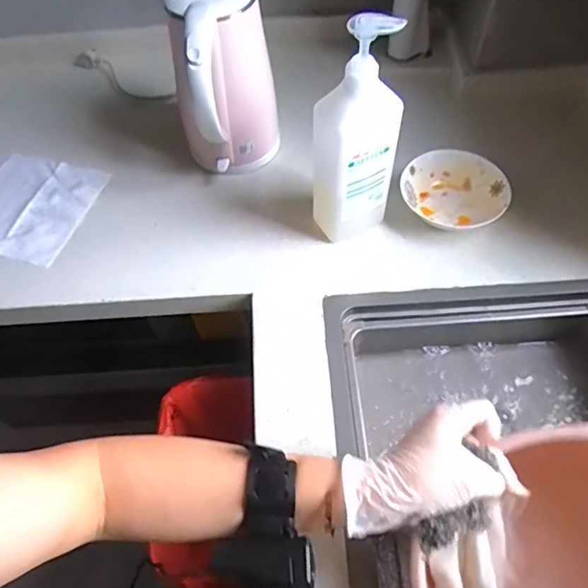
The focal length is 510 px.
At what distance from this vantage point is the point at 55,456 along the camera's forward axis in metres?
0.335

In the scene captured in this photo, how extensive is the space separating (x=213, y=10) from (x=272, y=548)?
0.568 metres

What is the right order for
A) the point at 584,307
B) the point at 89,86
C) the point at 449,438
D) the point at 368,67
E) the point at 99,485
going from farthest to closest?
the point at 89,86, the point at 584,307, the point at 368,67, the point at 449,438, the point at 99,485

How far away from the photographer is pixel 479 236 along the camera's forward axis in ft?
2.306

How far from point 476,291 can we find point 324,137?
281 millimetres

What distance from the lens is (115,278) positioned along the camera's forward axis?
2.253 feet

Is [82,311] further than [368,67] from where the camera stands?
Yes

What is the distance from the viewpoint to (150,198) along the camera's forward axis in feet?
2.537

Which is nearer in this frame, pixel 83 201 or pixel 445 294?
pixel 445 294

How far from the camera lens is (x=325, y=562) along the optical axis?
48.9 centimetres

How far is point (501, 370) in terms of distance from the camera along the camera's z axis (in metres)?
0.682

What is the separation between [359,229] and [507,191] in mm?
202

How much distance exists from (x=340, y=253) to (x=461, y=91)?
0.382m

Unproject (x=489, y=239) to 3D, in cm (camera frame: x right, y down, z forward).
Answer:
(26.8, -7.5, 70.3)

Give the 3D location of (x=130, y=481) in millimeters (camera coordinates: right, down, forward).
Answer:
(-114, 131, 350)

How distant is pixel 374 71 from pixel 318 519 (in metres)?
0.431

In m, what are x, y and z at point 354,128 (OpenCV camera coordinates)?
(0.066, -0.180, 0.556)

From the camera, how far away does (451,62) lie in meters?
0.899

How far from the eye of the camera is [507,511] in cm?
44.8

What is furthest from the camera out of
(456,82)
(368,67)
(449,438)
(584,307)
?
(456,82)

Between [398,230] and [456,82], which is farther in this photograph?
[456,82]

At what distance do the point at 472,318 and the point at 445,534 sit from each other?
0.367 m

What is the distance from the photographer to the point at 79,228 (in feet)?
2.435
